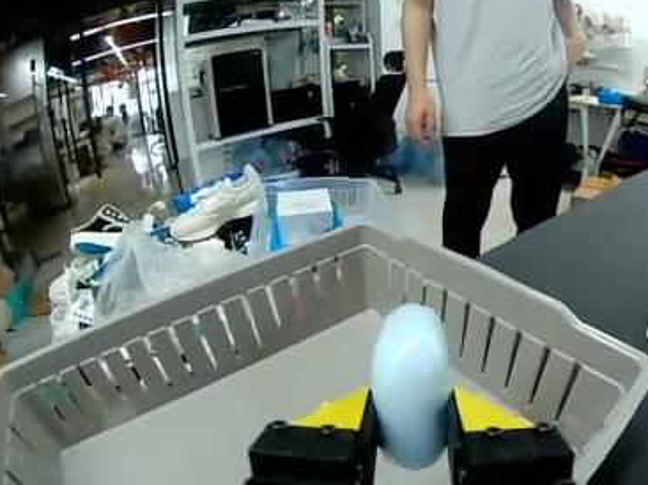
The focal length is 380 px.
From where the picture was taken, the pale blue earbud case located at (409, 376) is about 3.8in away.
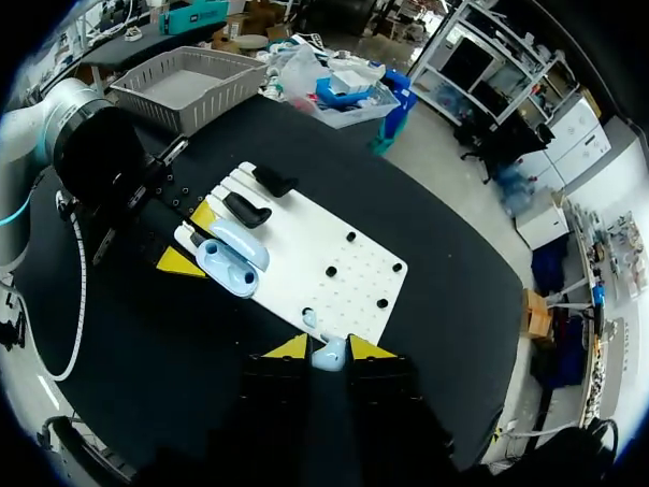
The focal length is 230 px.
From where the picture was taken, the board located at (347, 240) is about 12.4in away.
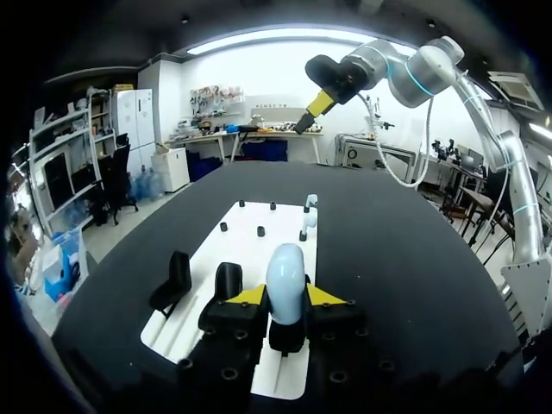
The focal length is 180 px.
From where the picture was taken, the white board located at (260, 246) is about 9.5in away.
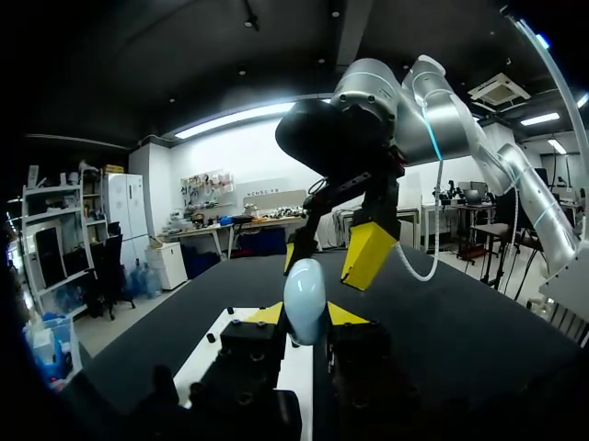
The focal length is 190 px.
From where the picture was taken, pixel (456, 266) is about 78.2in away.
